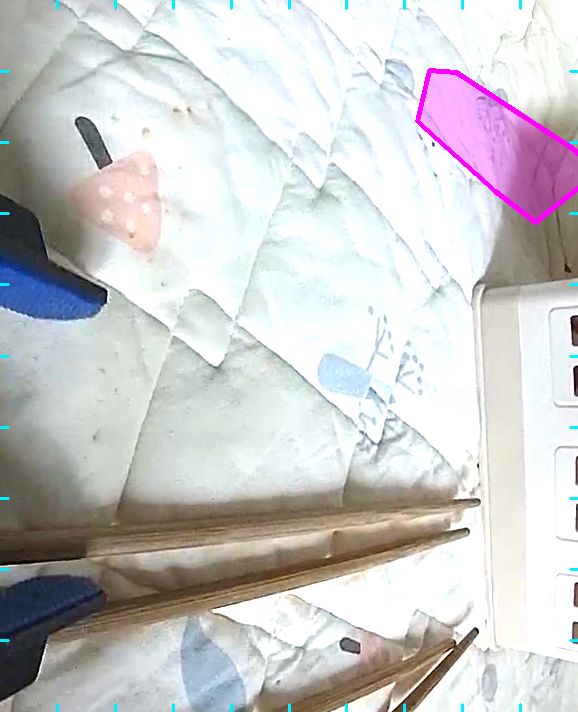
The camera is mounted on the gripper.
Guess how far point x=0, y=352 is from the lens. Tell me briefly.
Point x=0, y=352 sits 4.6 inches from the camera.
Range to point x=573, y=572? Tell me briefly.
The depth of point x=573, y=572 is 9.5 inches.
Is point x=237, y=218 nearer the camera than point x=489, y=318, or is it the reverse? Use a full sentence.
Of point x=237, y=218 and point x=489, y=318, nearest the camera position is point x=237, y=218.
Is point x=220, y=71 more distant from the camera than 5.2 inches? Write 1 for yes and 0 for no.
1
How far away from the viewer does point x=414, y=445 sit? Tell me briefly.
Point x=414, y=445 has a depth from the camera of 8.9 inches.
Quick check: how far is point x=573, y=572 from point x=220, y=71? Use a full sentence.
Measured point to point, point x=573, y=572 and point x=220, y=71 are 9.9 inches apart.
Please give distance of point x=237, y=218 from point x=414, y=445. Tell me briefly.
Point x=237, y=218 and point x=414, y=445 sit about 4.4 inches from each other.
